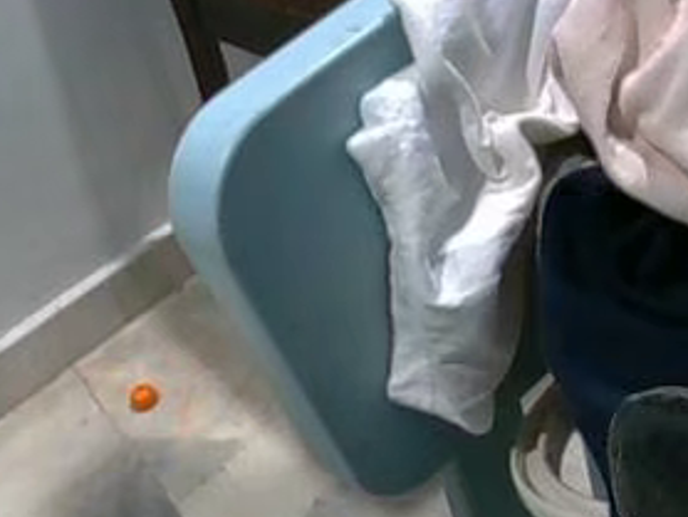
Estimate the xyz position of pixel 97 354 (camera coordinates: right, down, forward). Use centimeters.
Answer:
(-31.9, 12.5, 126.1)

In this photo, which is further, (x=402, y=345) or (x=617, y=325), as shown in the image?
(x=402, y=345)

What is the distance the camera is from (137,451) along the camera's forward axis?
112.1cm

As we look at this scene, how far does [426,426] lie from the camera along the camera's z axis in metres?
0.403

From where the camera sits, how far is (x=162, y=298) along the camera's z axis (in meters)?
1.328

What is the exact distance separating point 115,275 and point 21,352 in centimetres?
15.6

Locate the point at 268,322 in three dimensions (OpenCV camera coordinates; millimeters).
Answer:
(-27, 23, 346)

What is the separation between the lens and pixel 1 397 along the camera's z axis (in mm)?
1188

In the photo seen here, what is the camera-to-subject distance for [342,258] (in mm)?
354

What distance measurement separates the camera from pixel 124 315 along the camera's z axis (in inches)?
50.86

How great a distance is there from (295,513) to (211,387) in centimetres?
22.7

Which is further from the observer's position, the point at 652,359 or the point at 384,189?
the point at 384,189

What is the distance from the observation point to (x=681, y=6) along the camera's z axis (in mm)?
262

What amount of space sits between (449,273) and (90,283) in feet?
3.215

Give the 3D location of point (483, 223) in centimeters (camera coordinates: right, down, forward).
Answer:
(4.5, -1.0, 33.4)

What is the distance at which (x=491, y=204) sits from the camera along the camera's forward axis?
0.337m

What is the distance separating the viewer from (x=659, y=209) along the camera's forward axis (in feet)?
0.868

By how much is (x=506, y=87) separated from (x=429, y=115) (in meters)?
0.034

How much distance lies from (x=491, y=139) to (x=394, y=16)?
5.3 centimetres

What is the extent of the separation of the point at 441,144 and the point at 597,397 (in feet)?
0.333

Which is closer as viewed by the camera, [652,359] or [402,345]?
[652,359]
